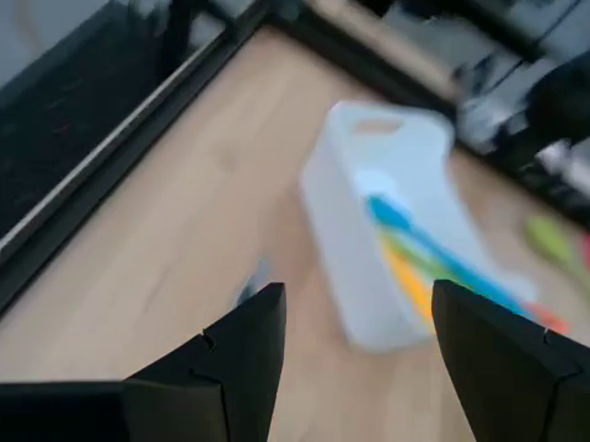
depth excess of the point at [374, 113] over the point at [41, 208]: 9.7 centimetres
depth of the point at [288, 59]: 46.9 centimetres
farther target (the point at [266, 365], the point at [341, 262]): The point at [341, 262]
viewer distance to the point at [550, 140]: 47.6 centimetres
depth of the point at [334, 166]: 29.7 centimetres
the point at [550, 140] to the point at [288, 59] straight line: 33.8 centimetres
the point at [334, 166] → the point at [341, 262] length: 7.2 centimetres
